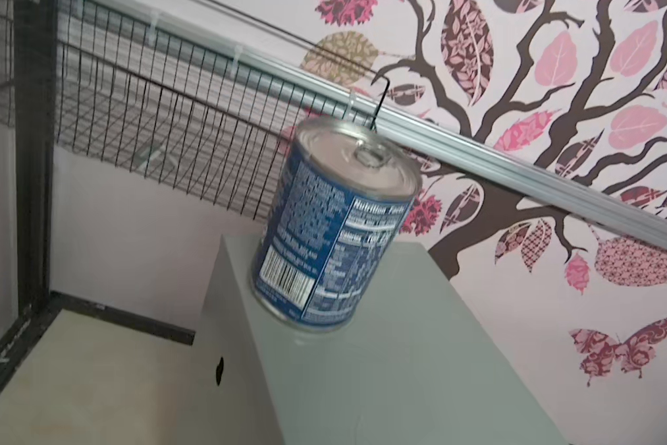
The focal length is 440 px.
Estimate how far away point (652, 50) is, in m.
0.50
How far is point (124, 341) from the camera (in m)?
0.65
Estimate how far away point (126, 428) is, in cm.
55.7
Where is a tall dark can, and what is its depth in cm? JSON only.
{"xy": [348, 188], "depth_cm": 24.2}
